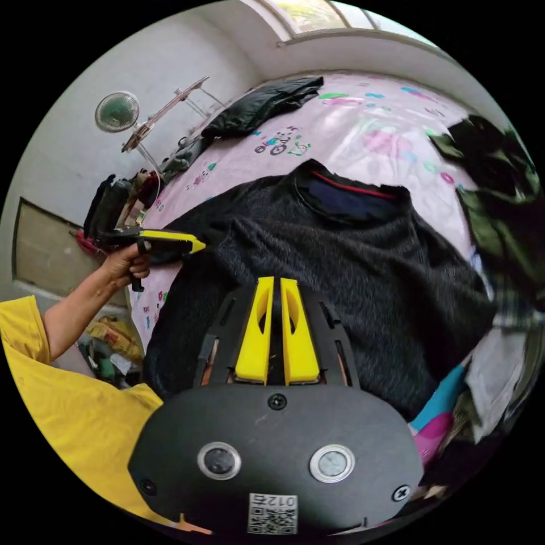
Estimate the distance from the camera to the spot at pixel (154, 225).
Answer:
65.1 centimeters.
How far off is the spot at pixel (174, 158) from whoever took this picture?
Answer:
64.4 centimeters.
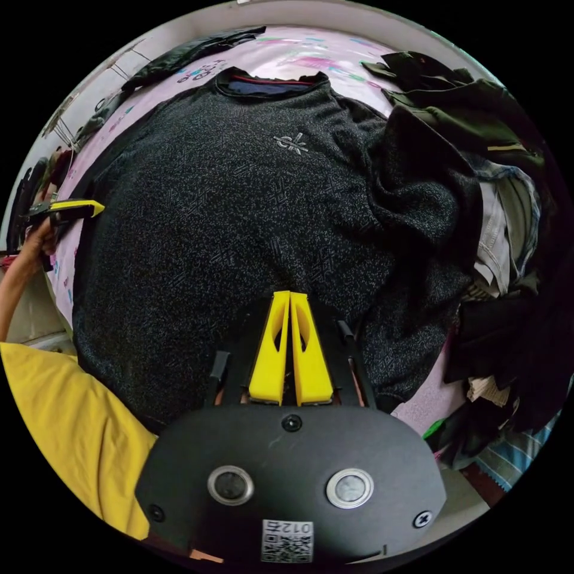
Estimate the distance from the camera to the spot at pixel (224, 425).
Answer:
4.2 centimeters.
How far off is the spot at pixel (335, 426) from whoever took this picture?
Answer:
4.3 centimeters.
